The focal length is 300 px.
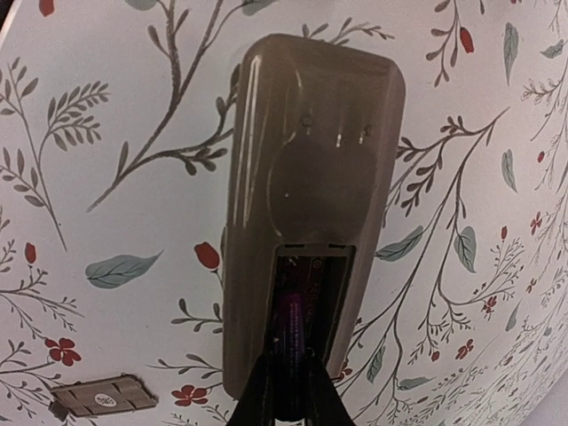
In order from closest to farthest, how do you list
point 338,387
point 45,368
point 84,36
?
point 84,36 → point 45,368 → point 338,387

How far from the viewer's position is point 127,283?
0.318 ft

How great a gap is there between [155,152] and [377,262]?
3.62 inches

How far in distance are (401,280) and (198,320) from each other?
87mm

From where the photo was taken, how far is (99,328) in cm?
10.0

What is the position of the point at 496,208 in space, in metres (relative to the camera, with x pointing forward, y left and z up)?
(0.127, -0.106, 0.001)

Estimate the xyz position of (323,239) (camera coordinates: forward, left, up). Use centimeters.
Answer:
(8.4, -1.1, -0.8)

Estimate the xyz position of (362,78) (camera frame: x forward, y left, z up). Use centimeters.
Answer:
(7.3, -2.0, 3.5)

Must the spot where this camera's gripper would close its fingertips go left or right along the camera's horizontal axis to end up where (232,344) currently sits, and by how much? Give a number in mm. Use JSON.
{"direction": "left", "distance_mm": 19}

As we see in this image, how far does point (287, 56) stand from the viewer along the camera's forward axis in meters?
0.07

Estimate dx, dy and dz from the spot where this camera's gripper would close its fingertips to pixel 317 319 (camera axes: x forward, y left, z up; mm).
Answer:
(5, -10, 15)

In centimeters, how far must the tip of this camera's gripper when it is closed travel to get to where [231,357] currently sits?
2.0

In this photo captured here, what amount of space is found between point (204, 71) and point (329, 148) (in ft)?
0.14

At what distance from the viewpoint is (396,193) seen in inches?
4.31

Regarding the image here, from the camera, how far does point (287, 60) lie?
69 millimetres

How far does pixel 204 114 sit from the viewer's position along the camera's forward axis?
0.09m

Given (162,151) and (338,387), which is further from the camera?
(338,387)

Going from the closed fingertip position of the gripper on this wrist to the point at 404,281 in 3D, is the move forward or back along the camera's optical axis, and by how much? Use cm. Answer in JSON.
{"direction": "forward", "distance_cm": 3.2}

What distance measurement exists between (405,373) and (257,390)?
0.400ft

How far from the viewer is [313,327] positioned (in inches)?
3.94

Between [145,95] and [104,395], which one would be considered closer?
[145,95]

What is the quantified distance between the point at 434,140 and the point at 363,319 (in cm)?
8.2

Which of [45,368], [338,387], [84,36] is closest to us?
[84,36]

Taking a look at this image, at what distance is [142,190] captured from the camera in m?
0.09

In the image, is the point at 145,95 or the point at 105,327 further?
the point at 105,327

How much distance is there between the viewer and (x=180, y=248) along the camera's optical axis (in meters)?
0.10
